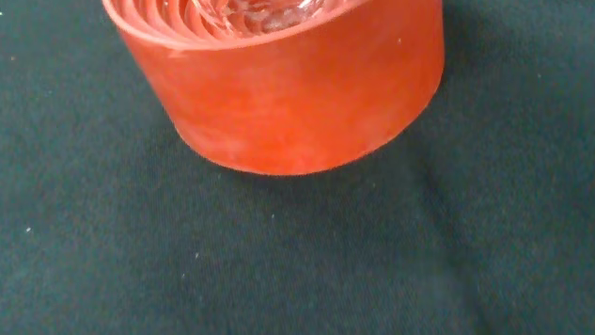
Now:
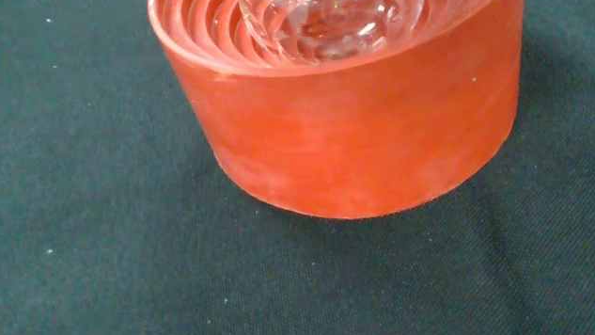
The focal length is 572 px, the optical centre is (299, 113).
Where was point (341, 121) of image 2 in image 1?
[286, 86]
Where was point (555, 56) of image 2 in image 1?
[477, 16]
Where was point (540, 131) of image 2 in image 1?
[465, 83]
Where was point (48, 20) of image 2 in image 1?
[0, 13]
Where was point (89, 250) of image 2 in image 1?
[65, 225]
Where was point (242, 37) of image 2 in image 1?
[191, 16]
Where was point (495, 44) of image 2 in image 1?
[416, 8]
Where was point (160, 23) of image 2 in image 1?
[113, 8]
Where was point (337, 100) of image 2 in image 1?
[281, 67]
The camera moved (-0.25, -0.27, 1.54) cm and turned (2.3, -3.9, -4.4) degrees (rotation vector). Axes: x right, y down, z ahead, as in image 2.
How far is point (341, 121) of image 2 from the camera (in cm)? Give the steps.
Same point in image 1: (286, 86)
Lens distortion: small
Corrected for the turn = (286, 86) rotated by (-2.3, 3.9, 4.4) degrees = (326, 110)
Parallax in x = 326 - 341 = -15 px
Pixels from centre = 326 - 299 = 27 px
Depth = (focal length × move right - pixels from centre × move ahead) / parallax = (572 × (-0.25) - 27 × 1.54) / (-15) = (-143 - 41.58) / (-15) = -184.58 / (-15) = 12.3 cm
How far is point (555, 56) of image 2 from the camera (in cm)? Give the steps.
Same point in image 1: (477, 16)
Lens distortion: small
Corrected for the turn = (477, 16) rotated by (-2.3, 3.9, 4.4) degrees = (526, 53)
Parallax in x = 526 - 555 = -29 px
Pixels from centre = 526 - 299 = 227 px
Depth = (focal length × move right - pixels from centre × move ahead) / parallax = (572 × (-0.25) - 227 × 1.54) / (-29) = (-143 - 349.58) / (-29) = -492.58 / (-29) = 17.0 cm
